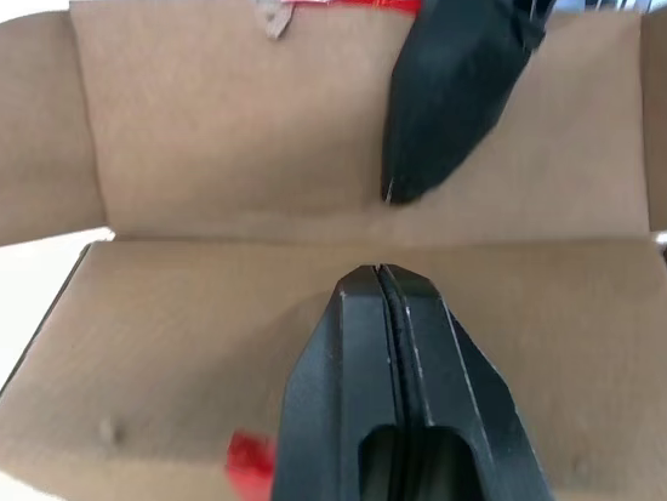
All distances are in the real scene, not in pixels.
| d(the point at x=123, y=135, the point at x=587, y=74) | 116 millimetres |
| d(the point at x=581, y=456, the point at x=475, y=238) | 55 millimetres |
| d(the point at x=215, y=320, the point at x=455, y=18) | 83 millimetres |
| nearer the camera, the point at x=581, y=456 or the point at x=123, y=135 | the point at x=581, y=456 |
| measured depth of the point at x=475, y=238 | 117 millimetres |
| the point at x=579, y=242 range from camera | 114 millimetres |
| the point at x=587, y=74 depth estimate | 114 millimetres |
| the point at x=215, y=320 distance from viewpoint | 101 millimetres |
